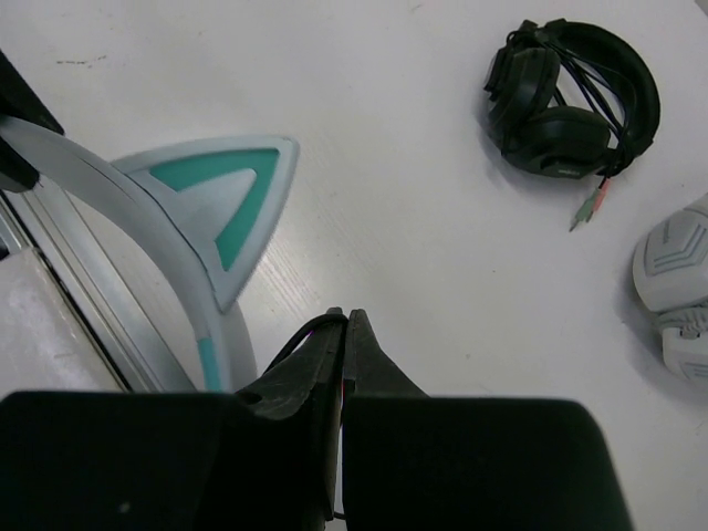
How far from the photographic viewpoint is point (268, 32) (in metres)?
0.414

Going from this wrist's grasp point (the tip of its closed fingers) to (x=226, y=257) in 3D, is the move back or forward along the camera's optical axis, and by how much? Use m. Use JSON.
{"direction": "back", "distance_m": 0.034}

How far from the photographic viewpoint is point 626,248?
42.7cm

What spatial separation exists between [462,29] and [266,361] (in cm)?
38.6

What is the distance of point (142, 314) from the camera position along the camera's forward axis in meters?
0.344

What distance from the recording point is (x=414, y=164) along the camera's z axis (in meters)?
0.409

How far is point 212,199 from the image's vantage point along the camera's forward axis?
11.8cm

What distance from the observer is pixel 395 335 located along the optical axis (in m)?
0.371

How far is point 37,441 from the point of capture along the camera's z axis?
31mm

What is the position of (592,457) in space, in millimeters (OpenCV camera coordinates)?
(16, 14, 31)

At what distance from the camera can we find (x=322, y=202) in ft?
1.268

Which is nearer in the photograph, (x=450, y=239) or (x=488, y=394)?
(x=488, y=394)

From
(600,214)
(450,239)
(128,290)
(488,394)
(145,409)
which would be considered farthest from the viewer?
(600,214)

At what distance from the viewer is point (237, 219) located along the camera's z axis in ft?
0.383

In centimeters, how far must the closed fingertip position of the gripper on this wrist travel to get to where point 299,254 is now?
23.1

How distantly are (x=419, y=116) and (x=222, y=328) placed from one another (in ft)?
1.173

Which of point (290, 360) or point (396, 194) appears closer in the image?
point (290, 360)

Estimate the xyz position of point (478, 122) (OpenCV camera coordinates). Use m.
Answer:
(0.114, -0.139, 0.431)

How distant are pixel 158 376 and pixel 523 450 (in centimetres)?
35.8

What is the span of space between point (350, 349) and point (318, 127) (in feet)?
1.093

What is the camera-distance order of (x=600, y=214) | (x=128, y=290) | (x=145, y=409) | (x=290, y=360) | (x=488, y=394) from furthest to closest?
(x=600, y=214) > (x=488, y=394) > (x=128, y=290) > (x=290, y=360) > (x=145, y=409)

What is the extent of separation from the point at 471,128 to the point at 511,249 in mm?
126

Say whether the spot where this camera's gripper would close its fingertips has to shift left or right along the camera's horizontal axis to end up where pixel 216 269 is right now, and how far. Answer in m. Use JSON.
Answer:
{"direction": "left", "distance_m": 0.033}

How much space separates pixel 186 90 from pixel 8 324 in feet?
0.780

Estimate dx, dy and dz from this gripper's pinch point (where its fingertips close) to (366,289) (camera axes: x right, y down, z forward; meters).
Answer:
(0.008, 0.004, 0.227)

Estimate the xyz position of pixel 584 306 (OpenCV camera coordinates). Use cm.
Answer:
(20.8, 4.2, 40.6)

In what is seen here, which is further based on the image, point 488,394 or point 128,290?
point 488,394
